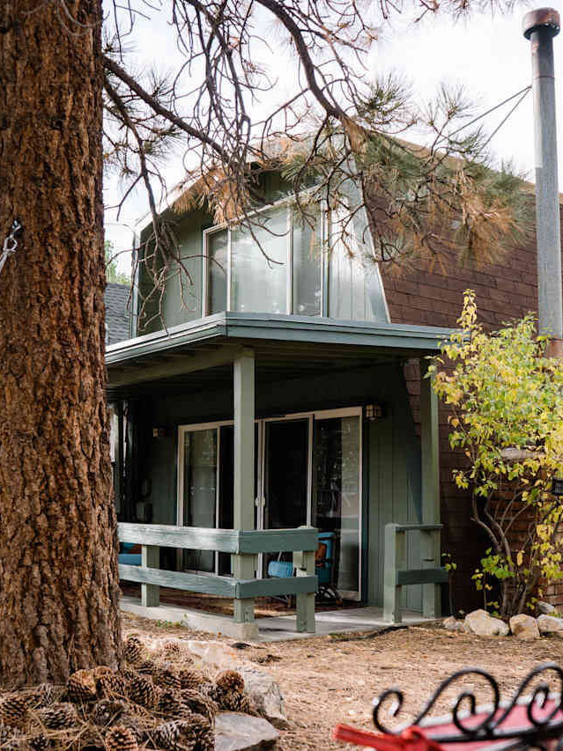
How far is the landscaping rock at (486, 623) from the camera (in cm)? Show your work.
Edge pixels: (467, 614), (507, 635)
Real size ≈ 36.9 cm
Size in pixels = √((507 - 467)² + (635 - 614)²) = 45 px
Focal length ≈ 890 px
Distance = focal length × real size / size in pixels = 890 × 36.9 / 45 = 729.8 cm
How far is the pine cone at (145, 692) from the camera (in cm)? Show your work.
Edge pixels: (144, 675), (144, 707)
Real size ≈ 12.5 cm
Size in pixels = 707 - 675 = 32 px
Distance = focal length × real size / size in pixels = 890 × 12.5 / 32 = 347.7 cm
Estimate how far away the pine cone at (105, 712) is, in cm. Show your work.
Edge pixels: (90, 712), (125, 712)
Real size ≈ 12.7 cm
Size in pixels = 125 - 90 = 35 px
Distance = focal length × real size / size in pixels = 890 × 12.7 / 35 = 322.9 cm
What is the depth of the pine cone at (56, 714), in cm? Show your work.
Edge pixels: (38, 718), (77, 714)
Real size ≈ 13.9 cm
Size in pixels = √((77 - 38)² + (718 - 714)²) = 39 px
Distance = focal length × real size / size in pixels = 890 × 13.9 / 39 = 317.2 cm
